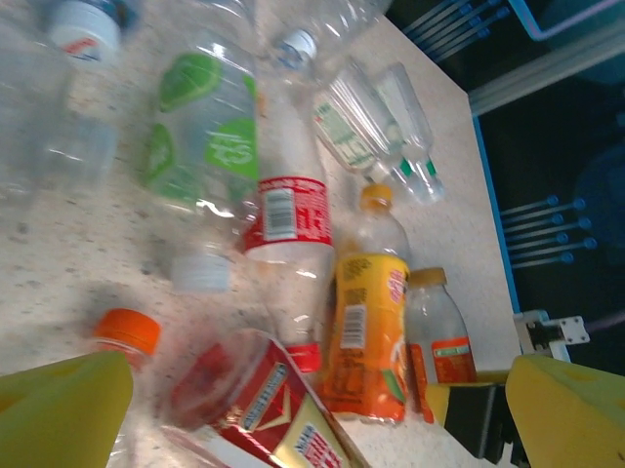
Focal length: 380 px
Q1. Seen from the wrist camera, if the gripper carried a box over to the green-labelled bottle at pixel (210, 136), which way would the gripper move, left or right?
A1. left

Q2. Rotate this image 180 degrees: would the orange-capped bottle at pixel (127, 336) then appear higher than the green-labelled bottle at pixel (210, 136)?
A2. yes

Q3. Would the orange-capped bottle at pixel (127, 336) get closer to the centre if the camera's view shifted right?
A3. no

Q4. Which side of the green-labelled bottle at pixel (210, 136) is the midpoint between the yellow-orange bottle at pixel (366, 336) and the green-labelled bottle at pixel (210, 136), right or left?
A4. right

